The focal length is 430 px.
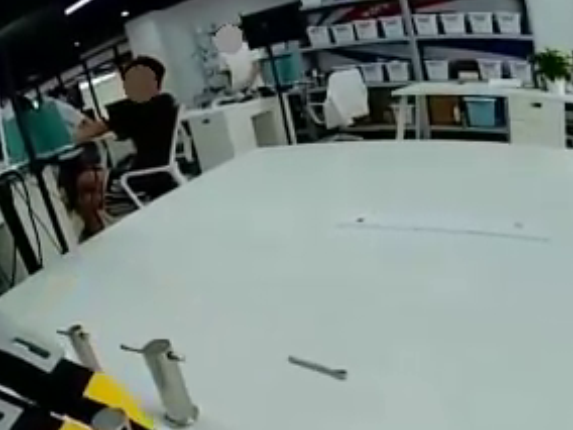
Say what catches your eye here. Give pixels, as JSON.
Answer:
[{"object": "person", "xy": [150, 114]}]

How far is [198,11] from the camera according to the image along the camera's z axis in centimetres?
599.7

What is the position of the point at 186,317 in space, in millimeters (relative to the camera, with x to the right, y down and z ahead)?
(-98, 102, 407)

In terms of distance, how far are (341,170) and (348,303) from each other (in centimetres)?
50.8

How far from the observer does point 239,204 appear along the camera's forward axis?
0.754m

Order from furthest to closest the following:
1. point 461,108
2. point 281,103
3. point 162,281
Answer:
point 461,108 > point 281,103 > point 162,281

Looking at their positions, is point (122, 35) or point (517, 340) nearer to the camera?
point (517, 340)

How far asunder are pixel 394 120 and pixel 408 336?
5385 mm

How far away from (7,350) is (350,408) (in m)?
0.219

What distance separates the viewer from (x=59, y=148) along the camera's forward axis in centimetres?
176.3

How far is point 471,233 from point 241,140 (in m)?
3.456

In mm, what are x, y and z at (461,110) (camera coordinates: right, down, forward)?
(2177, -1363, 4877)

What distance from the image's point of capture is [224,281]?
0.472m

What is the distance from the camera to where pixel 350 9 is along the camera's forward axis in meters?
5.319

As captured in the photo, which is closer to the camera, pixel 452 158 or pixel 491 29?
pixel 452 158

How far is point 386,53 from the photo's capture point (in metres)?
5.256

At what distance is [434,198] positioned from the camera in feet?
2.099

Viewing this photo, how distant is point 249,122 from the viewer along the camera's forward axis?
398.8cm
